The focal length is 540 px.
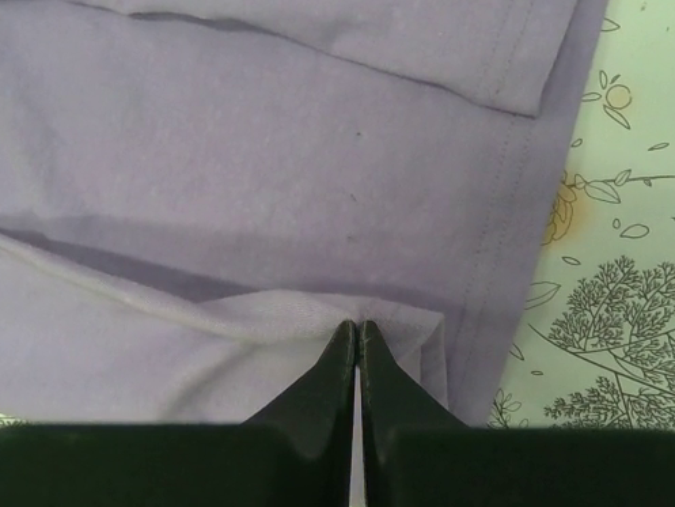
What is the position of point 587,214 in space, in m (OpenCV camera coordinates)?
(0.084, -0.013, 0.175)

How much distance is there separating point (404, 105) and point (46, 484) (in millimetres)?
171

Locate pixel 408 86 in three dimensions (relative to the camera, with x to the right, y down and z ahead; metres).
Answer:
(0.025, -0.058, 0.184)

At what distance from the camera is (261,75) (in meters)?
0.198

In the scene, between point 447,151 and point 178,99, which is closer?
point 447,151

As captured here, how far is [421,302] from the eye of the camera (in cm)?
19.2

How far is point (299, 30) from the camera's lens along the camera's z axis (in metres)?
0.188

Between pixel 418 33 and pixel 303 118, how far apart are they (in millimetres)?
50

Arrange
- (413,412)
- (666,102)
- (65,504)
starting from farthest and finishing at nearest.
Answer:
(666,102), (413,412), (65,504)

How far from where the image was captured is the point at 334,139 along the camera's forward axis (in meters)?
0.194

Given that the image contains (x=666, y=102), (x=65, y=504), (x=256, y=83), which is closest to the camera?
(x=65, y=504)

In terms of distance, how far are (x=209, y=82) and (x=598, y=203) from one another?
5.75 inches

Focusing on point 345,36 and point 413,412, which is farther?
point 345,36

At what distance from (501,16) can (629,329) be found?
0.112 metres

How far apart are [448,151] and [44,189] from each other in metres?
0.170

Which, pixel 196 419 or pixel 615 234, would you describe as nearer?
pixel 615 234

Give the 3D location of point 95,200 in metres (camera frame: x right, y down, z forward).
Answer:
(-0.100, -0.022, 0.226)

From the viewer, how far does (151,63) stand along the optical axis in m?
0.209

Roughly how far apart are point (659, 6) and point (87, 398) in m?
0.254

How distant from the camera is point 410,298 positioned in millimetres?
193

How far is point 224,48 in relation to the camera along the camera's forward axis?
0.657 ft

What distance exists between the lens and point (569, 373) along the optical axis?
0.600 feet

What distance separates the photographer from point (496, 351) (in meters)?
0.186
